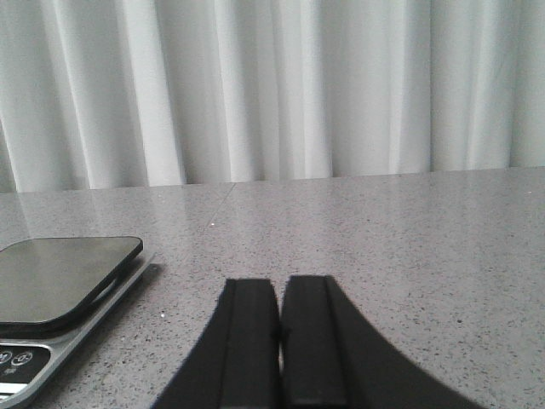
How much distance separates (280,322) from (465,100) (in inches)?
26.71

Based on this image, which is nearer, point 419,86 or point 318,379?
point 318,379

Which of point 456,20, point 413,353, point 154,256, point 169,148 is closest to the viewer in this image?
point 413,353

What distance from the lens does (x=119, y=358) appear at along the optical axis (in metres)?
0.29

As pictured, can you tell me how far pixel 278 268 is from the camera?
40.6 centimetres

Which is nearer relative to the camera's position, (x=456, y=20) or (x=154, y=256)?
(x=154, y=256)

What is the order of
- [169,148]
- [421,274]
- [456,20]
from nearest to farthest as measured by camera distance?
[421,274] → [456,20] → [169,148]

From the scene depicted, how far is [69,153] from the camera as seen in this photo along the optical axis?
78.1cm

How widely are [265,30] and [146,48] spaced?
0.19 metres

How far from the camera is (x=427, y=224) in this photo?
48.7 cm

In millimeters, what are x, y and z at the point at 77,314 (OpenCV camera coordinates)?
(-134, 84, 296)

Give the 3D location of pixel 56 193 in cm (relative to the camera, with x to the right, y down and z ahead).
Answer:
(-37.0, -0.1, 73.3)

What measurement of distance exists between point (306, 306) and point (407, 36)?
63.2 centimetres

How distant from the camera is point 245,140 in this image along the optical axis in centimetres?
71.7

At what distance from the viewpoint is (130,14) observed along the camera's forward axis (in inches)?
26.29

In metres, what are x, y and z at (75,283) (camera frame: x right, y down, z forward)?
(-0.151, 0.069, 0.329)

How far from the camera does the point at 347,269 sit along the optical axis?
394 millimetres

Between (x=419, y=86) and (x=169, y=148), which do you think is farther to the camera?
(x=169, y=148)

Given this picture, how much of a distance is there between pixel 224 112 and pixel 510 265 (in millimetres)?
491

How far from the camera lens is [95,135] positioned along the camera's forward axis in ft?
2.41

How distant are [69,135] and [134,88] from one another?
0.531 feet

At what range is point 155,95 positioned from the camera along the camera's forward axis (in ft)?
2.30

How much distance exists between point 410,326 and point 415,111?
45.1 cm
